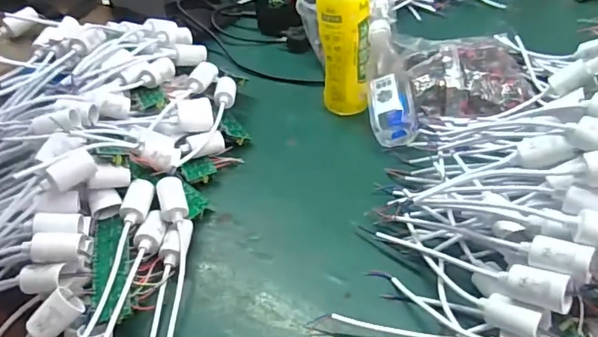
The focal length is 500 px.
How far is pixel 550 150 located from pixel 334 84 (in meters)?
0.301

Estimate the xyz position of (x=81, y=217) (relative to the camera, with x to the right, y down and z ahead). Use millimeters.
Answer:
(-225, 51, 515)

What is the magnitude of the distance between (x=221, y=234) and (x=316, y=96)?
0.282 metres

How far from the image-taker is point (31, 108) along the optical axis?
64.4 cm

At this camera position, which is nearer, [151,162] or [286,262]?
[286,262]

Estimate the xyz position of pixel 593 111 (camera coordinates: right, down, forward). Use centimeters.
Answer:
(26.4, -5.1, 44.3)

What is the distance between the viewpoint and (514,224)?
1.397 feet

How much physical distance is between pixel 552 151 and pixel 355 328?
0.783 feet

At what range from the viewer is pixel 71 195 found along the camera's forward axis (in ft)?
1.726

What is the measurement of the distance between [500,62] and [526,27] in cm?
20.7

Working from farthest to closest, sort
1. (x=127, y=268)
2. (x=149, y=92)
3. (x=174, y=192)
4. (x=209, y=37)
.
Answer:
(x=209, y=37) > (x=149, y=92) > (x=174, y=192) > (x=127, y=268)

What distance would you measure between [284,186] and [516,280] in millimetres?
291

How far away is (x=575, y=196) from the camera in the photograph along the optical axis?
0.408 metres

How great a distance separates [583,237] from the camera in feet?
1.267

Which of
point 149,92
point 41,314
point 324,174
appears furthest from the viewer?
point 149,92

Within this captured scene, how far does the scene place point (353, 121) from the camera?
2.241 ft

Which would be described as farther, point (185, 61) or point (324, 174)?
point (185, 61)

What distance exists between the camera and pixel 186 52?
0.687 metres

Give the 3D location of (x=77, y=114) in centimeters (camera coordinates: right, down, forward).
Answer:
(-25.5, -6.2, 57.1)

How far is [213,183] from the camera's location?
0.616 meters

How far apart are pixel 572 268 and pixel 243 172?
14.96 inches

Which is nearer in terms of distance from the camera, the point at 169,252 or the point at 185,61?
the point at 169,252

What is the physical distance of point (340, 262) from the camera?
506 mm
